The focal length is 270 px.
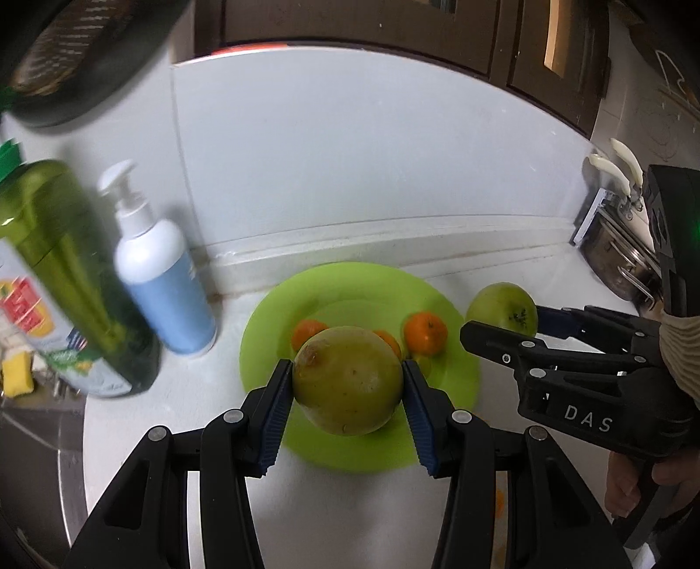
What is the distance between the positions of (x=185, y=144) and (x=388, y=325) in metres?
0.260

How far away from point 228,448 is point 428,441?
0.195ft

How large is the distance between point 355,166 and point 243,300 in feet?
0.614

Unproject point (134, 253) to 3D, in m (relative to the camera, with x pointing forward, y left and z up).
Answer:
(0.139, 0.144, 0.030)

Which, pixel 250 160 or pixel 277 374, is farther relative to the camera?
pixel 250 160

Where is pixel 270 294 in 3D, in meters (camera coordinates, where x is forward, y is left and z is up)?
(0.267, 0.078, 0.003)

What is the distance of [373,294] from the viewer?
11.54 inches

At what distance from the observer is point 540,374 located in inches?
3.17

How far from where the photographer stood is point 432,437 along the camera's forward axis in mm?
70

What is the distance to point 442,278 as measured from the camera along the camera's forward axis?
13.31 inches

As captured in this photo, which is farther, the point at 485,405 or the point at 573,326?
the point at 485,405

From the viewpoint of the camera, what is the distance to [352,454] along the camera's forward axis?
17.5 centimetres

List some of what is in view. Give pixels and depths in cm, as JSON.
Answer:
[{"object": "brown blemish", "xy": [311, 356], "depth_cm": 10.2}]

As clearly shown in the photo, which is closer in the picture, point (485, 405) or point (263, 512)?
point (263, 512)

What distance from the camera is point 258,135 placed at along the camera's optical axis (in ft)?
0.625

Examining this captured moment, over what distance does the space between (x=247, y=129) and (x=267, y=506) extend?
0.989ft

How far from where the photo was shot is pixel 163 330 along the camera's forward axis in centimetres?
18.7

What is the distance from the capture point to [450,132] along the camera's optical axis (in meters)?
0.238
